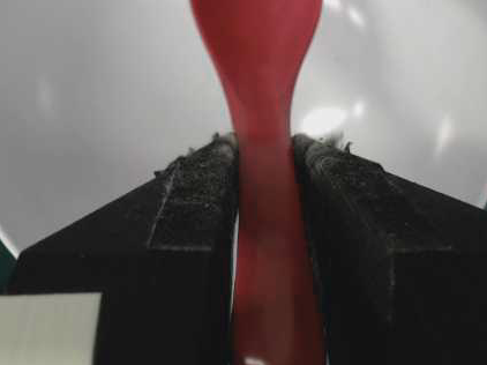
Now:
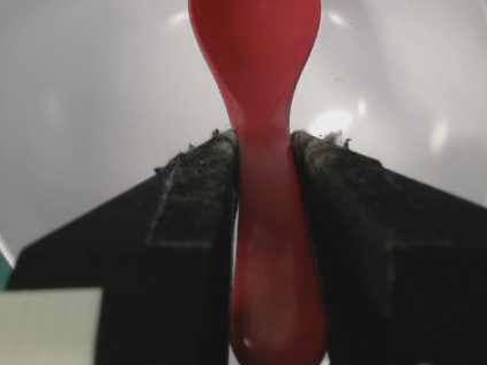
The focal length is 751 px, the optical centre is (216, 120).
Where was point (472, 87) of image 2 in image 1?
[473, 100]
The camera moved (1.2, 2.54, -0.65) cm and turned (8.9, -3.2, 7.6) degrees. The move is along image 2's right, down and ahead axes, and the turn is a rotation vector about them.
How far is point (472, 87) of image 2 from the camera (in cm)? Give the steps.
Match in image 1: (473, 100)
Lens distortion: small
Without the rotation = (473, 100) rotated by (-8.9, 3.2, -7.6) degrees = (525, 180)
Disparity in y = 180 - 87 = 93 px
Pixels from centre = 180 - 120 = 60 px
Depth = (focal length * move down - pixels from centre * move ahead) / disparity = (751 * 2.54 - 60 * (-0.65)) / 93 = (1907.54 - (-39)) / 93 = 1946.54 / 93 = 20.9 cm
